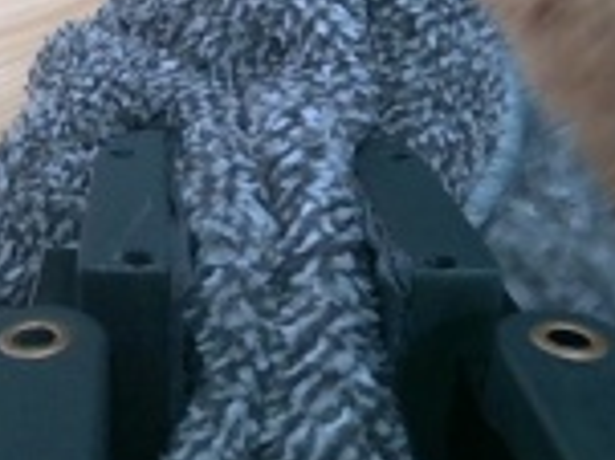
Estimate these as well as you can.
Verify: the cloth at (291, 18) has smaller depth from the camera than point (246, 453). Write 1 for yes and 0 for no.
0
Could you figure out which of point (429, 71) and point (417, 213) is farther away? Answer in a sentence.
Point (429, 71) is deeper.
What distance separates point (283, 75) from the camera? Measure in cm. Roughly is fine. Tell me briefly.
Somewhere near 11 centimetres.
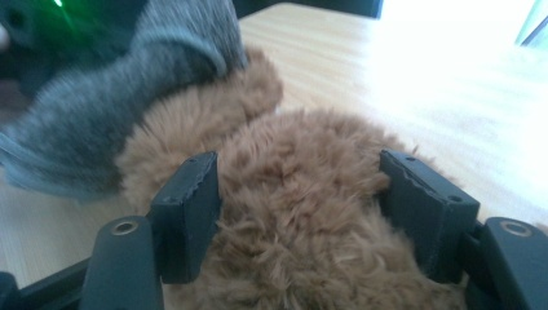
Verify: point (511, 261) has smaller depth from the camera than point (21, 252). Write 1 for yes and 0 for no.
1
Could you figure out which of point (131, 251) and point (489, 153) is farther away? Answer in a sentence.
Point (489, 153) is deeper.
What distance separates point (296, 54) from the camera? Measure in cm. Roughly is fine. Tell me briefly.
Somewhere near 42 centimetres.
